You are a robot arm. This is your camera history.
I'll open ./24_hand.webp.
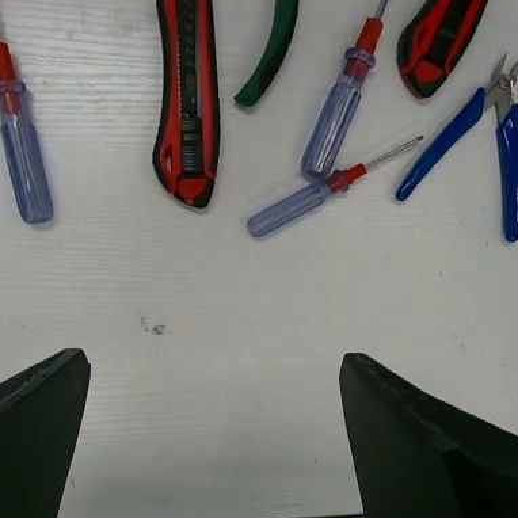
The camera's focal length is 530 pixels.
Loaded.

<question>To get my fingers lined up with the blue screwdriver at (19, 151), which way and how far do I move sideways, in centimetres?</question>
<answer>About 11.9 cm to the left, I think.</answer>
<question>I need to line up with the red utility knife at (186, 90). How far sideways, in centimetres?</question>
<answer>Estimate: 2.3 cm to the left.</answer>
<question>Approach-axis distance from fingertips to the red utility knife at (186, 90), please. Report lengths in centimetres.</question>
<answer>21.2 cm.</answer>
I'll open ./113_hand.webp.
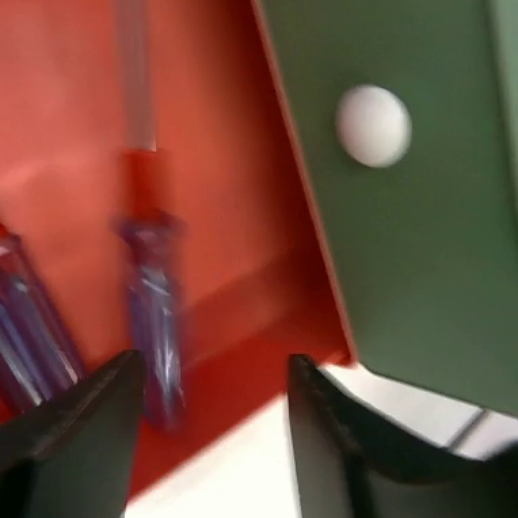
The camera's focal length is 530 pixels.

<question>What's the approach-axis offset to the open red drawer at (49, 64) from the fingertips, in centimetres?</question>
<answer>About 10.9 cm, forward only.</answer>
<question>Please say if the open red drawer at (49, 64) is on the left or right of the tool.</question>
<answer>Confirmed: left.</answer>
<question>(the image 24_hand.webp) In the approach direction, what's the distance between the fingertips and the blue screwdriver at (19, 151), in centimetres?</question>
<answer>17.7 cm ahead.</answer>
